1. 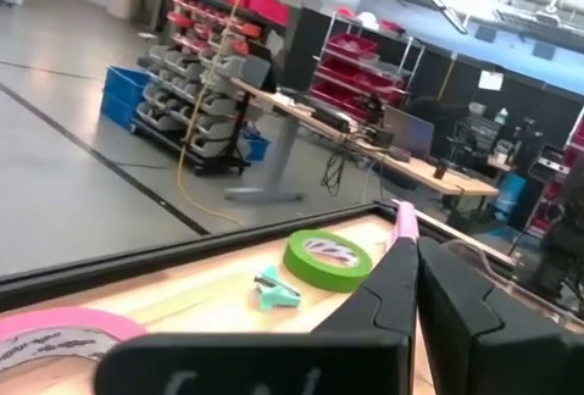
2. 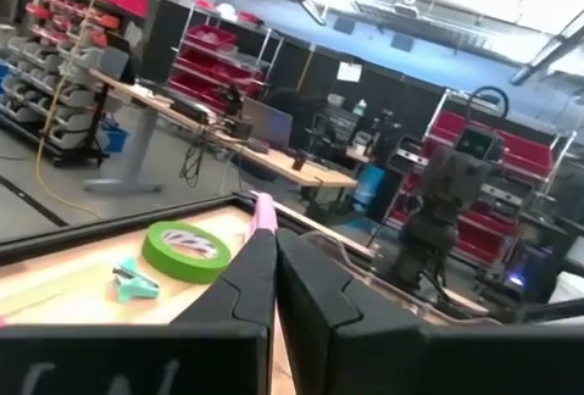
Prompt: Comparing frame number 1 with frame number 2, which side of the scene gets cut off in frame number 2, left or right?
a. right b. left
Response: b.

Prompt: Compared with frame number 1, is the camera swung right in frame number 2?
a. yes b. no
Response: a.

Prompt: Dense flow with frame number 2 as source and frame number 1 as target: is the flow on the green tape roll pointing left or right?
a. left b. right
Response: b.

